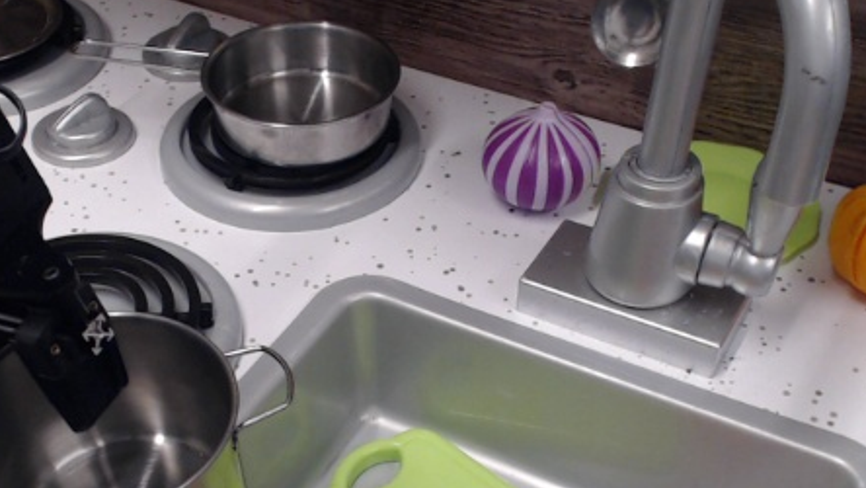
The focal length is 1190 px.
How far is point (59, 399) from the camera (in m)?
0.39
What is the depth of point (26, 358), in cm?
37.8
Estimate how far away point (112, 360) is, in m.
0.41
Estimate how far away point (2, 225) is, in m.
0.38
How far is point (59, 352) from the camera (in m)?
0.38
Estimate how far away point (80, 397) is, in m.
0.39
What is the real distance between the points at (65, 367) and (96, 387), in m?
0.03
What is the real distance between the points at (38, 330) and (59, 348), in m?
0.009
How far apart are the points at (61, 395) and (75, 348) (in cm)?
2.0
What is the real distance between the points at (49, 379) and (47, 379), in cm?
0.1
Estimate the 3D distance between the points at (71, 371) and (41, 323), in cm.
1.9
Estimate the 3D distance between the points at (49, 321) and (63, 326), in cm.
0.6
